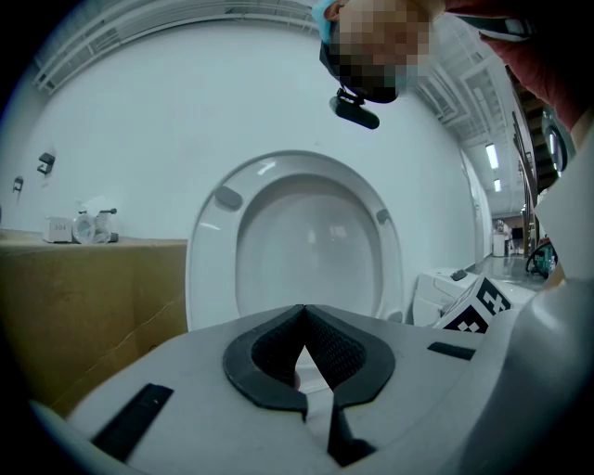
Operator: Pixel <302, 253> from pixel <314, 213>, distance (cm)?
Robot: The direct distance between pixel <302, 253> and pixel <314, 213> works out to 6.6 cm.
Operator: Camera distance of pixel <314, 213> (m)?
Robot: From the lens, pixel <314, 213> is about 0.219 m away.
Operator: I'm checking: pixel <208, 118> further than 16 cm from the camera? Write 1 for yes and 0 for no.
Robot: 1
